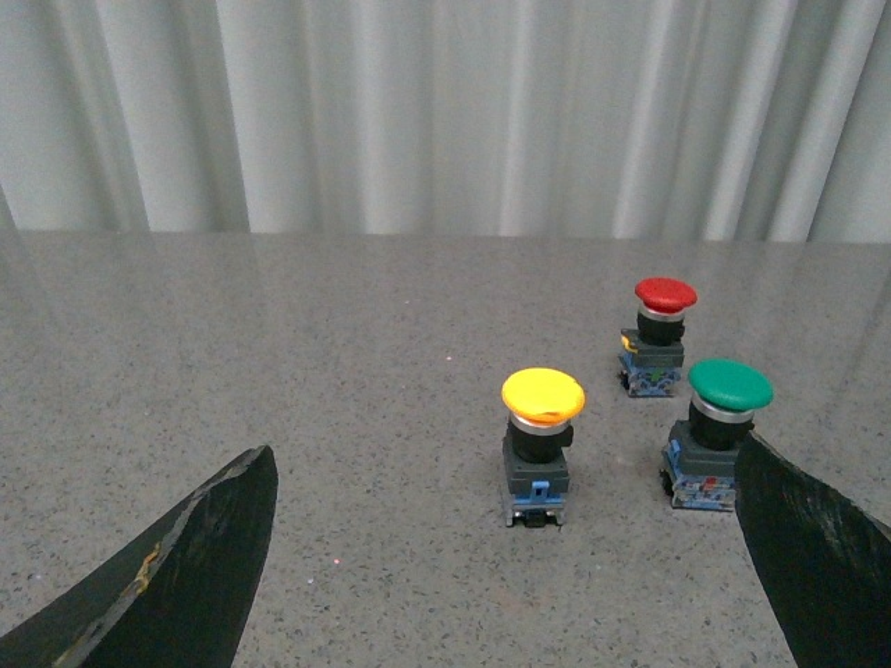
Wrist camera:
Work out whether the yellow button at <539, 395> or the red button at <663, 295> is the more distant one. The red button is further.
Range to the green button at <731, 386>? The camera is 26.1 cm from the green button at <731, 386>.
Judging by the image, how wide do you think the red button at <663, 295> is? 3.6 cm
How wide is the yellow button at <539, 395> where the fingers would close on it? Roughly 3.8 cm.
